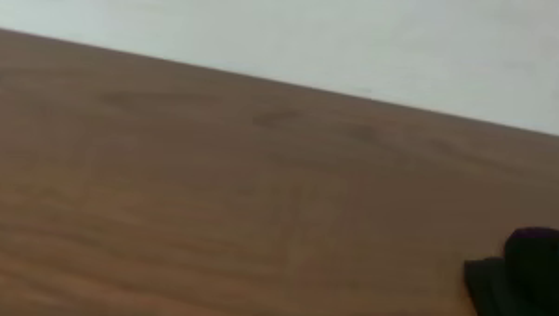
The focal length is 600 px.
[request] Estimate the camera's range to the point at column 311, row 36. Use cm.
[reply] 58.2
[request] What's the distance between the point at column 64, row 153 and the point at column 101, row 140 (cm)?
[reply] 3.3
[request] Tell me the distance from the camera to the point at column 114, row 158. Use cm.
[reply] 43.4
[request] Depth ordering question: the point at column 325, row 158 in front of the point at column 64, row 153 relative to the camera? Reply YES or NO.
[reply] NO.
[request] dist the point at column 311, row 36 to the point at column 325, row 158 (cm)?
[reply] 14.6
